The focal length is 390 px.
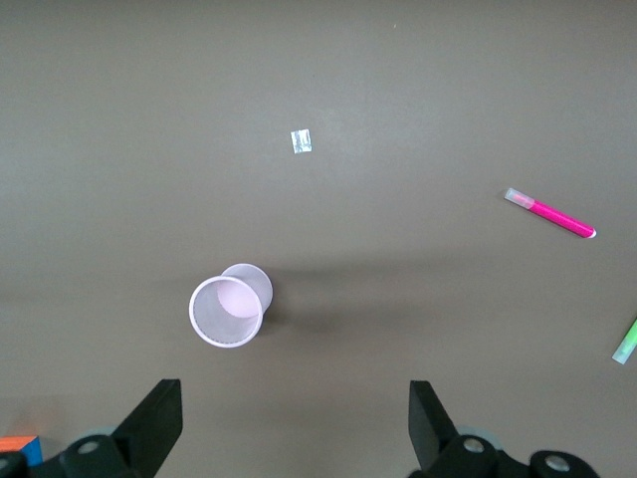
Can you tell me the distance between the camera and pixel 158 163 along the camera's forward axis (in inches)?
20.60

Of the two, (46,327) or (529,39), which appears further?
(46,327)

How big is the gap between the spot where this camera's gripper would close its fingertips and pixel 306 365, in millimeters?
424

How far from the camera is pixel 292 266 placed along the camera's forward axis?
1.778 ft

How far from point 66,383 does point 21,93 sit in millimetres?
428

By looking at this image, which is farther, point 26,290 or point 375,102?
point 26,290

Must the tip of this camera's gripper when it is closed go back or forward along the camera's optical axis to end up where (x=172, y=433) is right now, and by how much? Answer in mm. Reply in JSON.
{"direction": "back", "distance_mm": 21}

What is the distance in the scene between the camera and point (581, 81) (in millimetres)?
479

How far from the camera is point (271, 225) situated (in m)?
0.532

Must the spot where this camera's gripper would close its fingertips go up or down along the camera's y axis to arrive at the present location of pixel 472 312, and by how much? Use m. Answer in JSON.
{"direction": "down", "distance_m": 0.035}

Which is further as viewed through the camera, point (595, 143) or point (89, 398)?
point (89, 398)

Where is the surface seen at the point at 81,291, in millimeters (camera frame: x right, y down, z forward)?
(-355, 71, 565)

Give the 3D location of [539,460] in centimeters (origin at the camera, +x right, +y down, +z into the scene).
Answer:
(5.6, 5.5, 9.7)

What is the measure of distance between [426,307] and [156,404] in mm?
465

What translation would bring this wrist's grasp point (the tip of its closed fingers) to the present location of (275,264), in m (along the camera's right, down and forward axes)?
(-0.055, -0.033, 0.379)

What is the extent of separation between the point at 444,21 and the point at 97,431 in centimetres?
77.8

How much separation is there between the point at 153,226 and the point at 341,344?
316 millimetres

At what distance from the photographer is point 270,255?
541 millimetres

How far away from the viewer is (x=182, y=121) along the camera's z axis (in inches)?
20.11

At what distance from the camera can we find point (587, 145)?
49.3cm

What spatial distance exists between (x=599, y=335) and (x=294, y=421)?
1.513 ft

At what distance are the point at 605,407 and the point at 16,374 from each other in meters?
0.893

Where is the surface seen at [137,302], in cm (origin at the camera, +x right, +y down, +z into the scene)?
(-27.0, 8.7, 56.4)

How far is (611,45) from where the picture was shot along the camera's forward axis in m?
0.470

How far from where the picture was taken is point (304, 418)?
0.588 meters
